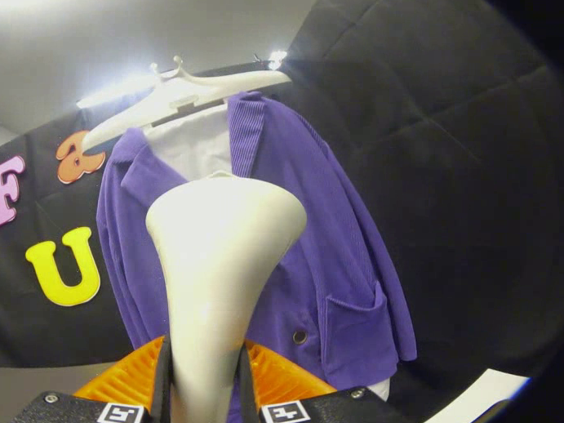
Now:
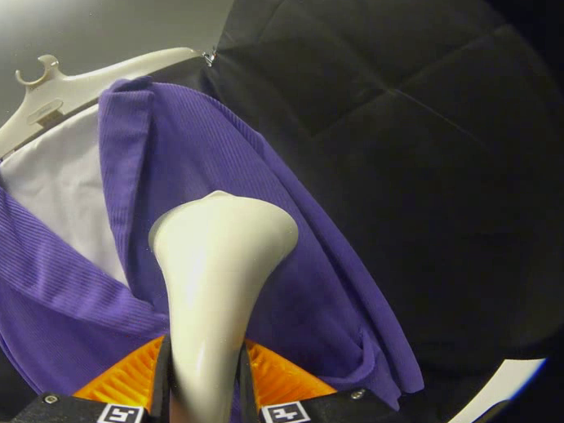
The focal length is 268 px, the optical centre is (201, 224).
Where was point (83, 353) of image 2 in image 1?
hidden
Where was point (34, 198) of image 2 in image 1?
[174, 160]
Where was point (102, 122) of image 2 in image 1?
[231, 118]
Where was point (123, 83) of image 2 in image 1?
[246, 95]
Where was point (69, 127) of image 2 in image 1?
[205, 116]
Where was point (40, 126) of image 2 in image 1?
[176, 111]
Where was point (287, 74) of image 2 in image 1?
[345, 92]
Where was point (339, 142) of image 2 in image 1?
[379, 156]
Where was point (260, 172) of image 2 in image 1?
[323, 165]
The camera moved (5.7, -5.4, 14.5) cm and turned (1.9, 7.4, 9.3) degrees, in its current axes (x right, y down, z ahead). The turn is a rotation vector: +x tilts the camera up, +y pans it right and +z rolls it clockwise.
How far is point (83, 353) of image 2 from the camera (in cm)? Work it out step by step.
Same point in image 1: hidden, so can't triangulate
Depth by eye ≈ 17.9 cm
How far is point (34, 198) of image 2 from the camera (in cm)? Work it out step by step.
Same point in image 1: (174, 160)
Lens distortion: too large to triangulate
Depth by eye ≈ 21.6 cm
